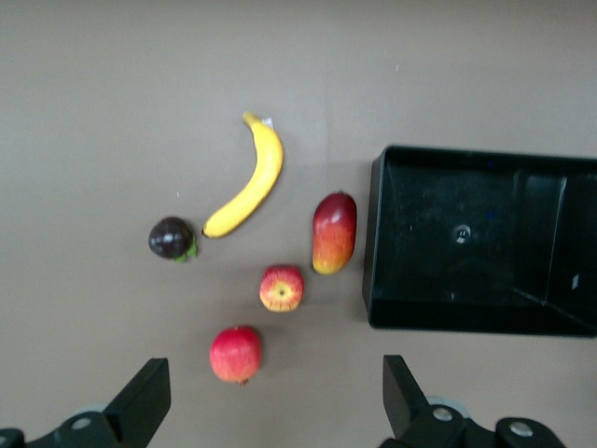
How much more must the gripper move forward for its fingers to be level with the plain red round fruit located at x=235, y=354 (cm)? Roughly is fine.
Looks like 34cm.
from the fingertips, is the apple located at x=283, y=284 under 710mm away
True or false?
True
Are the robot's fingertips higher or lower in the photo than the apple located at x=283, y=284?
The robot's fingertips are lower in the photo.
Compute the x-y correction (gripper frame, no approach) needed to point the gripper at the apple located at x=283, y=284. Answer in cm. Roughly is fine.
To line the gripper up with the apple located at x=283, y=284 in its own frame, it should move 2cm to the left and 5cm down.
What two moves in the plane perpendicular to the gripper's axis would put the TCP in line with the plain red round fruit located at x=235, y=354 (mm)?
The gripper should go 84mm to the left and 147mm down.
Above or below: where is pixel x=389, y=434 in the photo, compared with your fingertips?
In the photo, pixel x=389, y=434 is below the fingertips.
